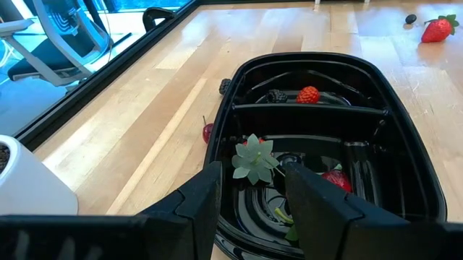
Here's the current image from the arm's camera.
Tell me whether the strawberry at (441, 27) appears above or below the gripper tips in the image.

above

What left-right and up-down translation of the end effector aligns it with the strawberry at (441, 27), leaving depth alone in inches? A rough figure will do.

right: 12; up: 3

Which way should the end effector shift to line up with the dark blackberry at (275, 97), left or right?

right

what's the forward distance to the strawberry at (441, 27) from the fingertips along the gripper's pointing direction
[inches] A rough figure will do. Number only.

11

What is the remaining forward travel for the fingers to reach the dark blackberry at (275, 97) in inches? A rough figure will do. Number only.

7

